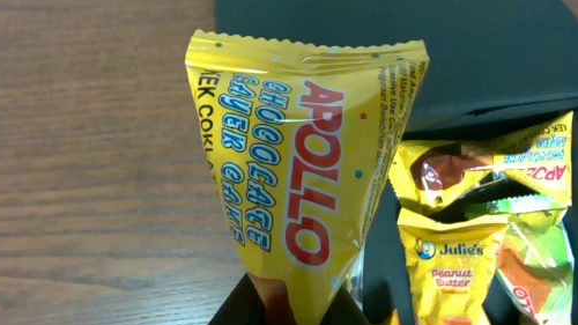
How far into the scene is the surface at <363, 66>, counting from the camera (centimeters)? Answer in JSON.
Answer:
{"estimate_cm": 7.6}
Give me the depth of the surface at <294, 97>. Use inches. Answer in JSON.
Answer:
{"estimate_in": 2.8}
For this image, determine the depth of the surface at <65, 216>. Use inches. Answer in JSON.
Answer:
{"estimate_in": 9.5}
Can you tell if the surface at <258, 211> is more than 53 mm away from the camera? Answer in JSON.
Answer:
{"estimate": true}
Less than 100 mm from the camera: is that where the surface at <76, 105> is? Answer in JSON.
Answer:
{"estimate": false}
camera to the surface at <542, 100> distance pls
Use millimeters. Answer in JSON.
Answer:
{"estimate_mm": 182}
